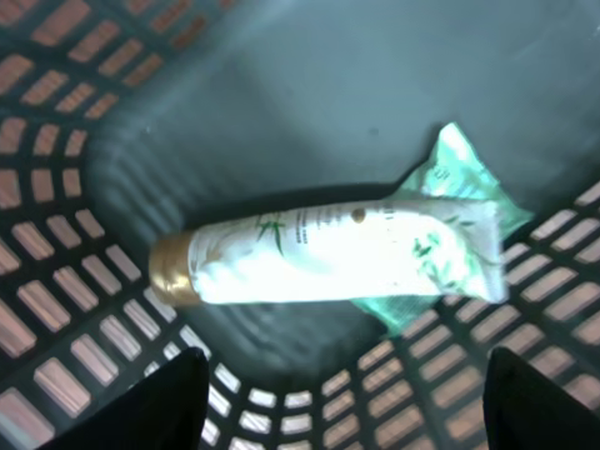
From the camera, how far is the surface at (x=350, y=213)? Tell me briefly.
Answer:
The z-distance from the camera to the surface at (x=350, y=213) is 231 mm.
How far into the scene is the surface at (x=363, y=361), counting from the camera? Tell me briefly.
Answer:
The distance from the camera to the surface at (x=363, y=361) is 283 mm.
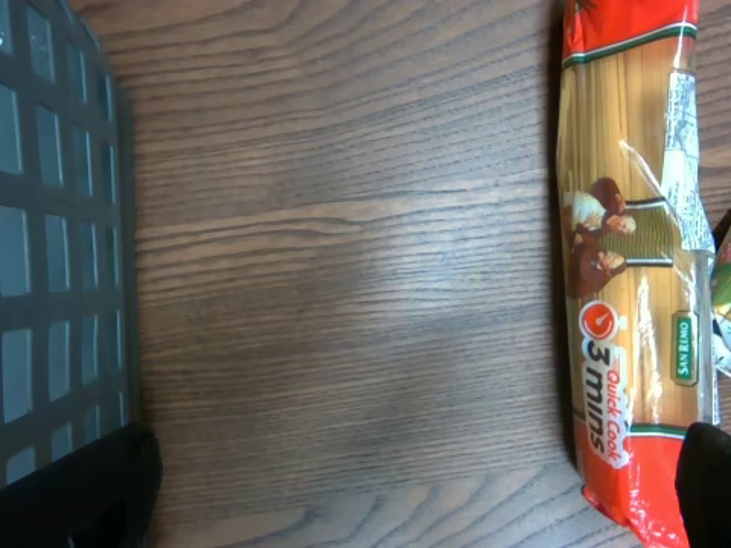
From the camera, how far is the surface at (x=325, y=280)? Tell me briefly.
Answer:
The z-distance from the camera to the surface at (x=325, y=280) is 268 mm.
How far into the scene is the surface at (x=413, y=143), counting from the camera? Tell me briefly.
Answer:
The distance from the camera to the surface at (x=413, y=143) is 265 mm.
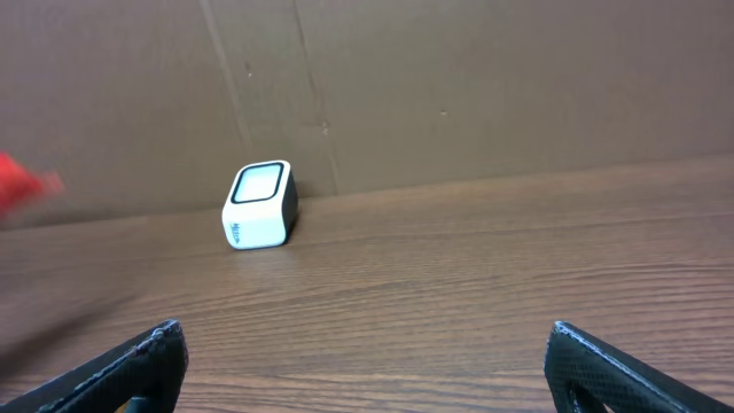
From the camera, how far is the surface at (x=166, y=221)? Tell me briefly.
Answer:
The z-distance from the camera to the surface at (x=166, y=221) is 688 mm.
How far into the scene is the surface at (x=187, y=225), counting from the camera? Tell me briefly.
Answer:
The distance from the camera to the surface at (x=187, y=225) is 653 mm.
